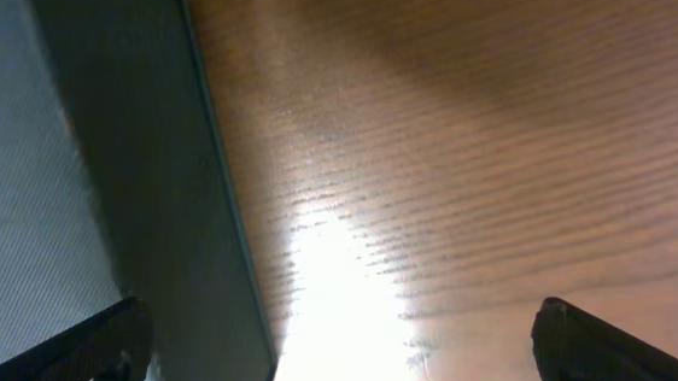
(1) What's the camera depth reading for the spot at pixel 110,94, in cm? Digits only.
Solution: 11.1
(2) Depth to the spot at pixel 554,293, please. Answer in cm. Digits only.
Solution: 17.7
(3) which of the spot at pixel 144,316 and the spot at pixel 147,22 does the camera see from farther away
Solution: spot at pixel 147,22
(4) What depth does the camera see the spot at pixel 110,281 at, in cm? Digits only.
Solution: 10.5
(5) Find the real distance, not the image one, between the spot at pixel 110,281 and the spot at pixel 554,293. Answer in cm. Digits only.
Solution: 17.6
